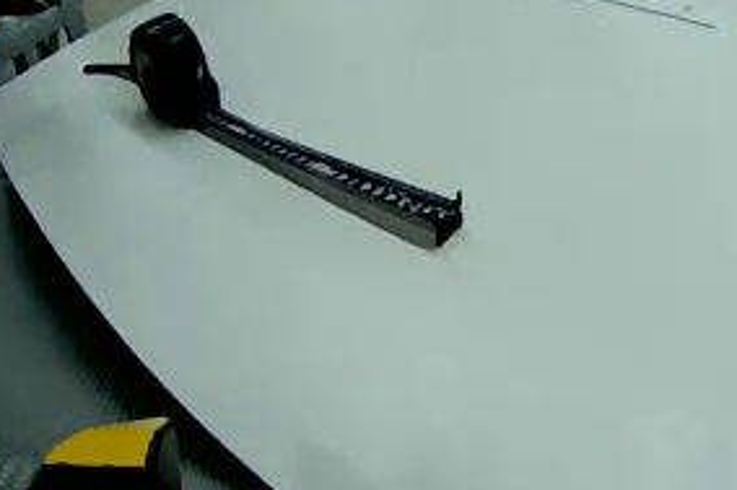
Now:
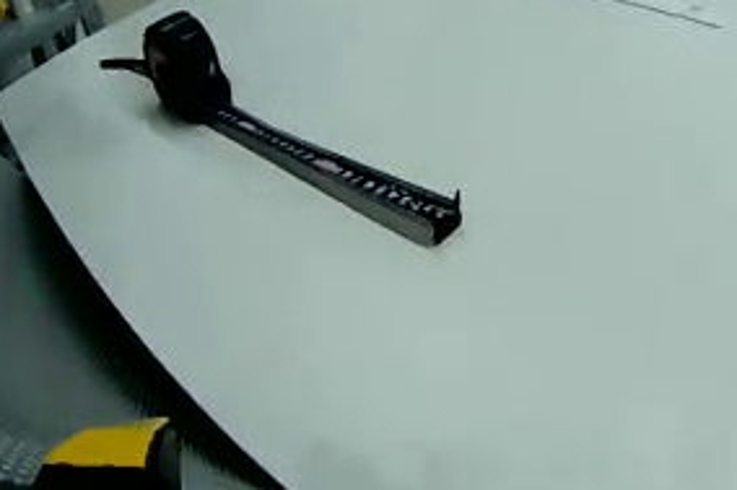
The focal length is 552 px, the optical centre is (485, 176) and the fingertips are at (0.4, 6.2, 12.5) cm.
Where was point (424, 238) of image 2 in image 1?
[424, 240]
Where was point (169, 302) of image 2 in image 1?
[160, 310]
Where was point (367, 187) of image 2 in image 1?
[363, 190]
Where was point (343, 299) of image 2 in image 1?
[341, 304]
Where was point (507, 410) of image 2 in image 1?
[515, 415]
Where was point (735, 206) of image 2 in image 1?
[736, 203]
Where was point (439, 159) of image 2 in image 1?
[435, 160]
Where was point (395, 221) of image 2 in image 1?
[393, 223]
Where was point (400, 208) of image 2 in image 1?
[399, 210]
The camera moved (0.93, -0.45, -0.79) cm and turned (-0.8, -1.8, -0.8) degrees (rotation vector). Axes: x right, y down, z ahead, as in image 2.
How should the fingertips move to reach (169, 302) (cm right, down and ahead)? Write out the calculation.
Match in image 1: (160, 310)
Lens distortion: too large to triangulate
Depth by eye: about 27.5 cm
Right of the camera: about -18.2 cm
Down from the camera: about 7.3 cm
Offset = (right, down, depth) - fingertips = (-18.2, 7.3, 27.5) - (0.4, 6.2, 12.5) = (-18.6, 1.1, 15.0) cm
Between the fingers? no
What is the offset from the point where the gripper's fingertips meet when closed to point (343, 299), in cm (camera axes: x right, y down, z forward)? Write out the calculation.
Match in image 1: (341, 304)
Lens distortion: small
With the camera's turn undone = (341, 304) rotated by (0.8, 1.8, 0.8) degrees = (358, 293)
Parallax in x = 358 - 343 = 15 px
Pixels from centre = 358 - 485 = -127 px
Depth = (focal length * move right - pixels from centre * move ahead) / parallax = (552 * 0.93 - (-127) * (-0.79)) / 15 = (513.36 - 100.33) / 15 = 413.03 / 15 = 27.5 cm
Right of the camera: about -7.4 cm
Down from the camera: about 6.4 cm
Offset = (right, down, depth) - fingertips = (-7.4, 6.4, 27.5) - (0.4, 6.2, 12.5) = (-7.8, 0.2, 15.0) cm
Between the fingers? no
